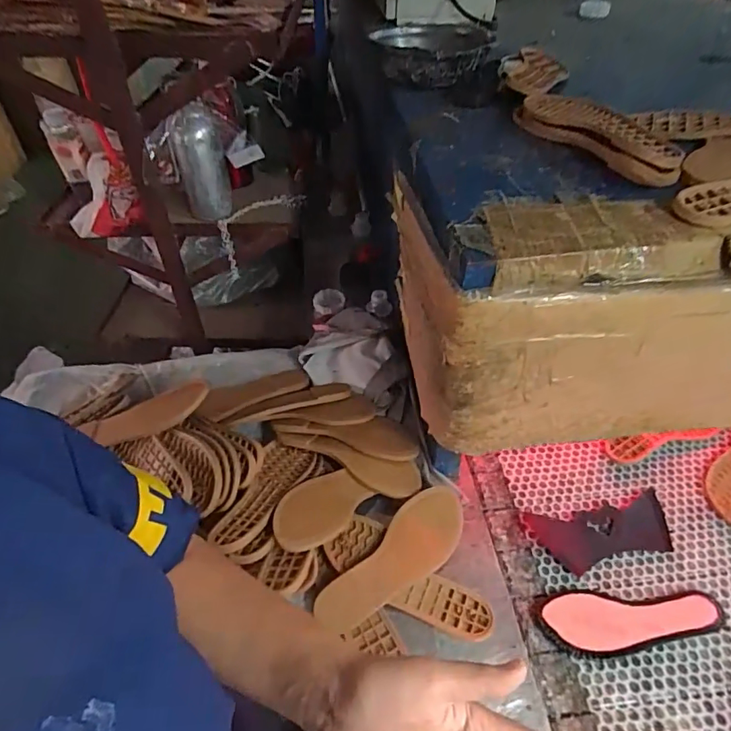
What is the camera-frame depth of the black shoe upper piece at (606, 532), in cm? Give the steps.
Edge pixels: (530, 538), (664, 513)
True span across the view ≈ 20.0 cm
Span in pixels = √((664 - 530)² + (538 - 513)²) = 136 px
Focal length ≈ 490 px
Depth = focal length · true span / span in pixels = 490 · 20.0 / 136 = 72.1 cm
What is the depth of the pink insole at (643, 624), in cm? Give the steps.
Edge pixels: (540, 621), (724, 621)
True span across the view ≈ 23.8 cm
Span in pixels = 724 - 540 = 184 px
Depth = focal length · true span / span in pixels = 490 · 23.8 / 184 = 63.4 cm
